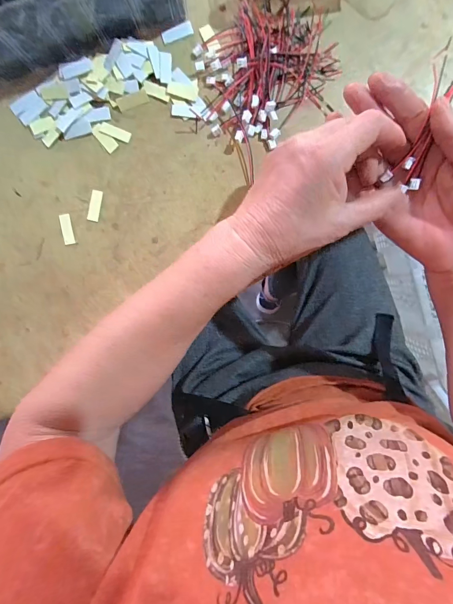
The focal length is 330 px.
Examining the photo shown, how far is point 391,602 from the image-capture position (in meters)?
0.158

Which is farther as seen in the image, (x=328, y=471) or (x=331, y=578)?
(x=328, y=471)

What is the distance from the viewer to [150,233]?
0.986 feet

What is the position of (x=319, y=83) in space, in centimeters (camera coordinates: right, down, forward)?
(8.2, -19.3, 28.7)

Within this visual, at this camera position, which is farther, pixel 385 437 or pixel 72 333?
pixel 72 333

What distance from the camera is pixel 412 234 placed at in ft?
0.823

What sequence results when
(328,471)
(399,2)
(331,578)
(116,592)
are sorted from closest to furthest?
1. (331,578)
2. (116,592)
3. (328,471)
4. (399,2)

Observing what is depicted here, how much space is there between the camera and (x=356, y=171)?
26.0cm

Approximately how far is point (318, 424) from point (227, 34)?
352mm

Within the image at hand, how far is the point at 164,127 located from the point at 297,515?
12.79 inches

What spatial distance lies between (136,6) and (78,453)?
0.365 metres

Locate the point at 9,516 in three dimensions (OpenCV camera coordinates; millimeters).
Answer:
(-133, 132, 200)

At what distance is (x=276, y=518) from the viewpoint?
22.0 cm

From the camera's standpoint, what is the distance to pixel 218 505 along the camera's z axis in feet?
0.782

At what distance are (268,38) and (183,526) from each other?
39.1 centimetres

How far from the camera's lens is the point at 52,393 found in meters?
0.258

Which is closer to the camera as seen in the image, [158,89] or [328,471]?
[328,471]

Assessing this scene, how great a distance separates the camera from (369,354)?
45.4 centimetres

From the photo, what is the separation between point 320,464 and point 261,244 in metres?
0.175

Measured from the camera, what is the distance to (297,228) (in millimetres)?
222

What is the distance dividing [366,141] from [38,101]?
0.281m

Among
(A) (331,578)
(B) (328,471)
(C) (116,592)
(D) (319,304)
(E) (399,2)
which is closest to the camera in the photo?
(A) (331,578)

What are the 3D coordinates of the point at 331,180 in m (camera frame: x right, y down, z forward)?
(0.068, -0.078, 0.210)
